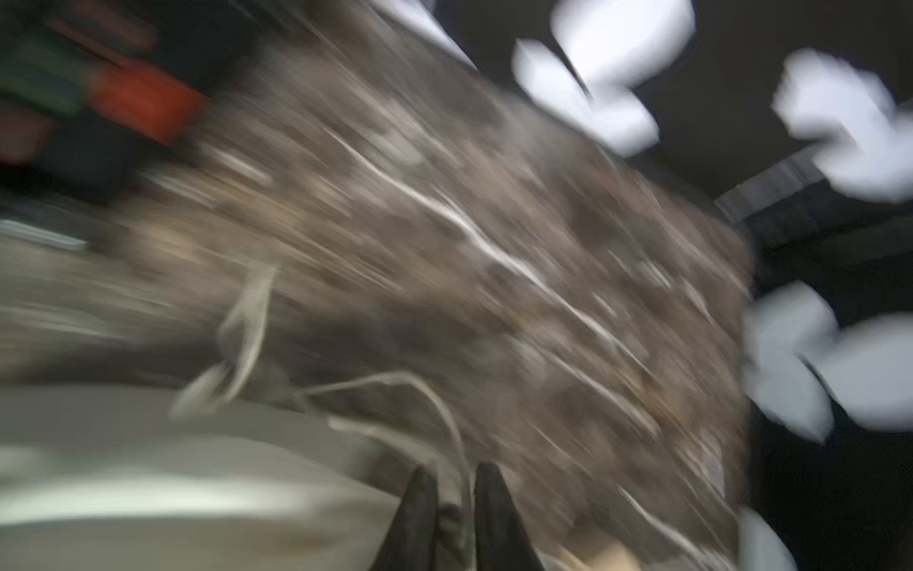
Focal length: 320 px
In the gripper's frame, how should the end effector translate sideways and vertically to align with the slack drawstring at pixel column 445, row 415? 6mm left, 79mm down
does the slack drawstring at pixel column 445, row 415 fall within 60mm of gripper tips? No
